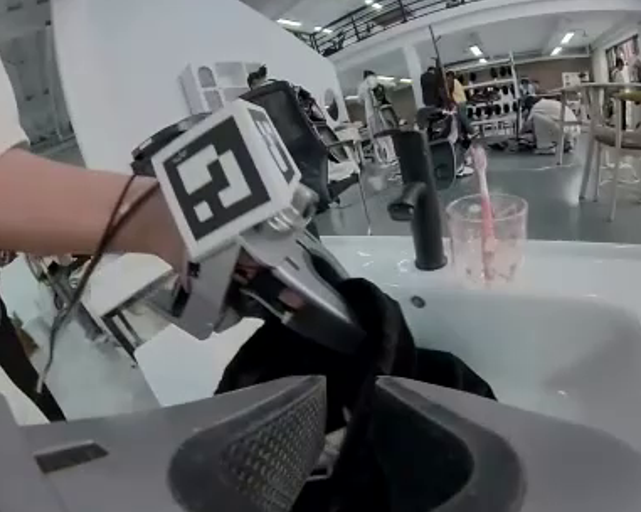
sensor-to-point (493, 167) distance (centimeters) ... 230.9
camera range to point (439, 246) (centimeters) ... 31.2
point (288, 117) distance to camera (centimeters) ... 106.4
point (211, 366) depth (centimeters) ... 31.0
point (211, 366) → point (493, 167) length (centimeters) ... 305.0
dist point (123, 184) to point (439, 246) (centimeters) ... 34.0
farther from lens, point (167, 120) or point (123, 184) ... point (167, 120)
